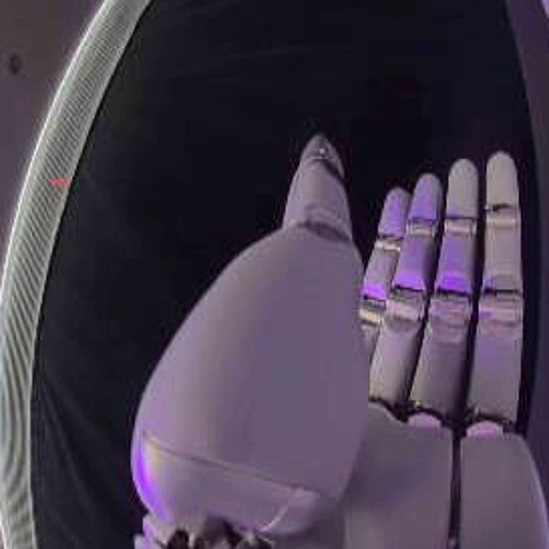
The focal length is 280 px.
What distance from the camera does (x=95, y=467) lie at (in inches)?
30.34

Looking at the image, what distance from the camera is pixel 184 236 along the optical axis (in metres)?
0.74

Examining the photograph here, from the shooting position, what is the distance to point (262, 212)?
648 millimetres

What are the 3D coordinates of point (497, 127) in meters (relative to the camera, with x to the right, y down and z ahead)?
(0.496, -0.256, 0.441)

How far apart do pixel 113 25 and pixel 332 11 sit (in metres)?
1.31

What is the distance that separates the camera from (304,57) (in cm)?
67.7

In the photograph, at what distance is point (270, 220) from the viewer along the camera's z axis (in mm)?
637

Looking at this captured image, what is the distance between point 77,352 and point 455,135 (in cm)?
129.8

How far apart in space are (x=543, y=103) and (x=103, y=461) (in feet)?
4.15

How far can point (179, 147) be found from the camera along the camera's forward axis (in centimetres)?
81.0

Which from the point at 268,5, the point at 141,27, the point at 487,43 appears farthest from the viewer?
the point at 141,27

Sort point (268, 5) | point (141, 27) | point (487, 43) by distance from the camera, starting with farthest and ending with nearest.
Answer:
point (141, 27) → point (268, 5) → point (487, 43)

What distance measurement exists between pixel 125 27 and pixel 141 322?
1.38m

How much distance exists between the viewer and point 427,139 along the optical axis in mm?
503

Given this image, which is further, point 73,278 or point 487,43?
point 73,278

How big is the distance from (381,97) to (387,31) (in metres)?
0.20

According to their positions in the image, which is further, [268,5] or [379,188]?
[268,5]

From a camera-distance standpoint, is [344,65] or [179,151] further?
[179,151]

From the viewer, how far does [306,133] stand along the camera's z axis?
2.081ft

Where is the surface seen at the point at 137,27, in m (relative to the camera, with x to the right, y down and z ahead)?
(-0.809, -1.073, 1.183)

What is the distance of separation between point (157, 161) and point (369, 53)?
2.320 feet

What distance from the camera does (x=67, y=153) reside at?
1101mm

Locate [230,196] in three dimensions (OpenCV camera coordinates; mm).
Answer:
(-116, -162, 695)
